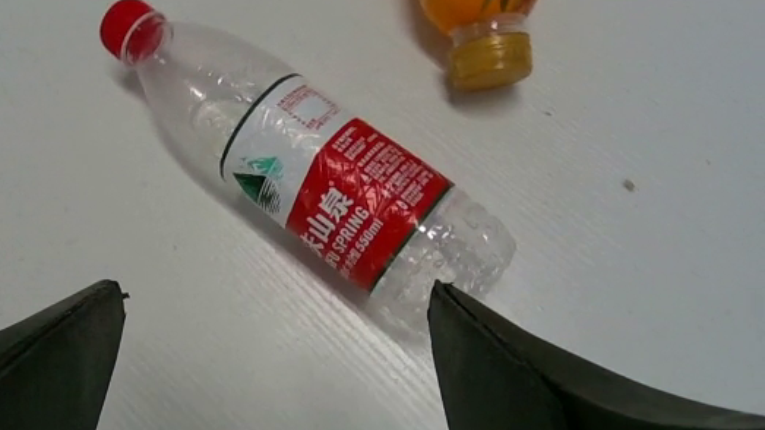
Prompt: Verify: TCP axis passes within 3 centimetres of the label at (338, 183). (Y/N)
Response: N.

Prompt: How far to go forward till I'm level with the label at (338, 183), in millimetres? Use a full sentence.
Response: Along where the gripper points, the separation between its tips and the label at (338, 183) is 87 millimetres.

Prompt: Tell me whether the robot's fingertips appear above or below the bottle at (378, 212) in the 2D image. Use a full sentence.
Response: In the 2D image, the robot's fingertips are below the bottle at (378, 212).

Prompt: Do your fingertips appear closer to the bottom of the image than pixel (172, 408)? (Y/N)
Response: N.

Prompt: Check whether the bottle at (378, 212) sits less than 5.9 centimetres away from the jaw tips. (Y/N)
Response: N.

